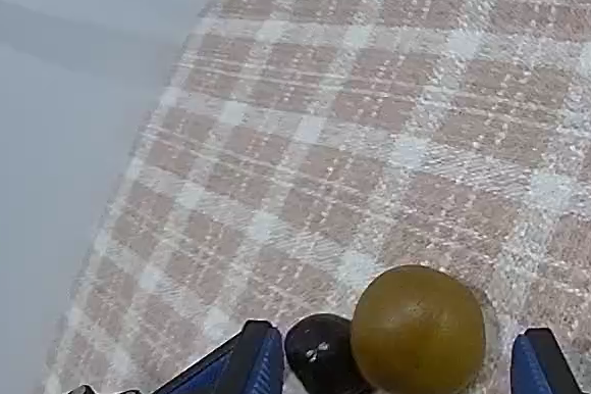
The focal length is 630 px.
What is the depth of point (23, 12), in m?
0.250
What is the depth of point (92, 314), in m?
0.269
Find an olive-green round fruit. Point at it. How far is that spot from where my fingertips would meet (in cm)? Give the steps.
Where the fingertips would meet: at (393, 355), depth ~ 12.9 cm
Olive-green round fruit: at (415, 328), depth ~ 14.0 cm
Ahead = object depth - fingertip depth = 14.0 - 12.9 = 1.1 cm
Right of the fingertips ~ 0.5 cm
Down from the fingertips ~ -0.4 cm
Straight-line distance = sqrt(ahead**2 + right**2 + down**2) = sqrt(1.1**2 + 0.5**2 + (-0.4)**2) = 1.3 cm
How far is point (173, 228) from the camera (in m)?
0.252
